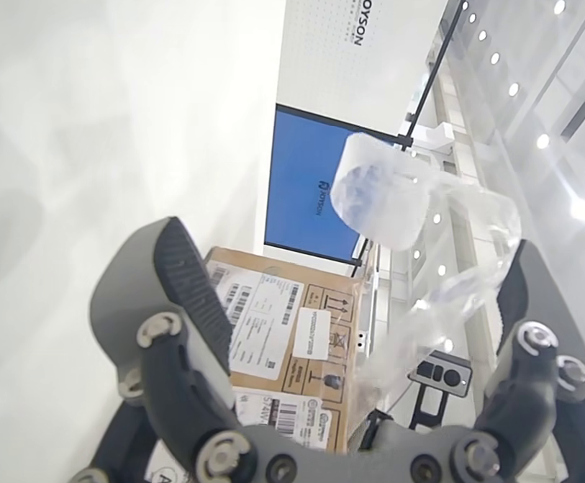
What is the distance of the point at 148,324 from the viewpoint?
8.8 centimetres

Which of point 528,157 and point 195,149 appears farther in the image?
point 528,157

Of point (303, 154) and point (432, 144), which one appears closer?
point (303, 154)

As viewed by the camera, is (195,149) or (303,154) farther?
(303,154)

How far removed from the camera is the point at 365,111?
2336 millimetres

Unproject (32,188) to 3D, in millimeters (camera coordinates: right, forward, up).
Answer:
(-96, 141, 20)

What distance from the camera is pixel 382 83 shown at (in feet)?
7.089

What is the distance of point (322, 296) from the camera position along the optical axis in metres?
0.337

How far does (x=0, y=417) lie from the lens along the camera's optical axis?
0.154 meters

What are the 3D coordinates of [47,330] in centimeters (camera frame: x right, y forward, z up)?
(-10.8, 16.9, -3.9)

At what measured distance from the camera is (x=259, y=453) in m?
0.063

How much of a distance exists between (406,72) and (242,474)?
7.924 feet

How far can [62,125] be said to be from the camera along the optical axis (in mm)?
146

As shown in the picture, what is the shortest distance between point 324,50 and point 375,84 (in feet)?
1.280

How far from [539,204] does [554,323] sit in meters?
6.453

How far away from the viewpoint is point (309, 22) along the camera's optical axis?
2.038 meters

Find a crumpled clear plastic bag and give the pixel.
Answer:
[383,189]
